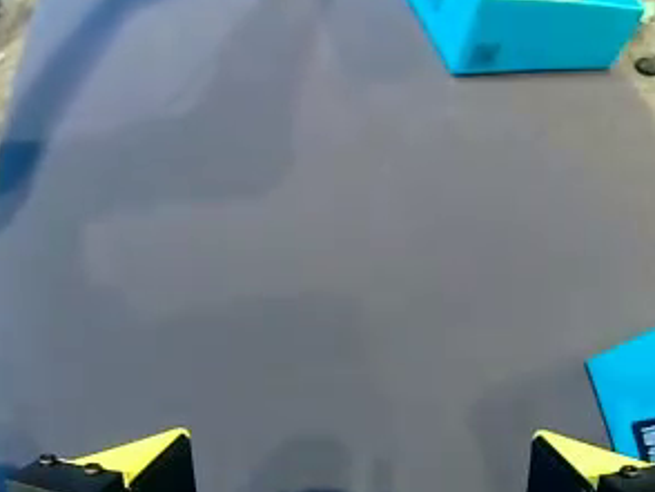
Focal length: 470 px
Which is further off, the point at (475,96) or the point at (210,359)? Answer in a sentence. -> Of the pair the point at (475,96) and the point at (210,359), the one farther out is the point at (475,96).
Which is further off, the point at (359,308) or the point at (631,185)? Answer in a sentence. -> Of the pair the point at (359,308) and the point at (631,185), the one farther out is the point at (631,185).
How far does the point at (359,312) lie from the point of view of this shot? Answer in a sentence. -> The distance between the lens and the point at (359,312) is 455 millimeters.
